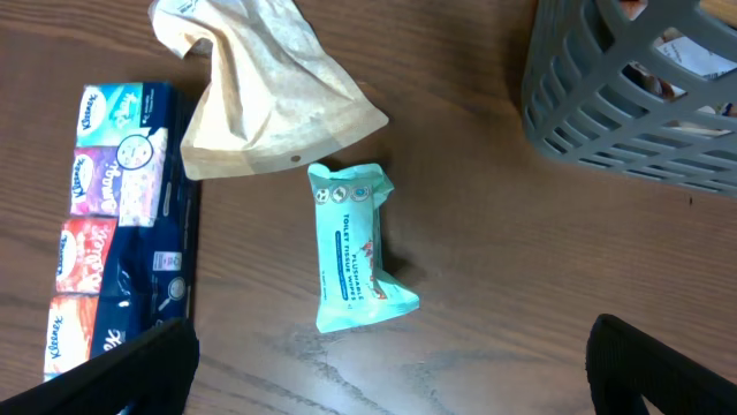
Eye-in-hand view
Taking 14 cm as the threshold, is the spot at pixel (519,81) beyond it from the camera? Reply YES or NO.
YES.

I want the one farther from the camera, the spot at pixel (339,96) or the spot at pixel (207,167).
spot at pixel (339,96)

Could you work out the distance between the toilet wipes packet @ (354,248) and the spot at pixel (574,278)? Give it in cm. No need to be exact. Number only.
18

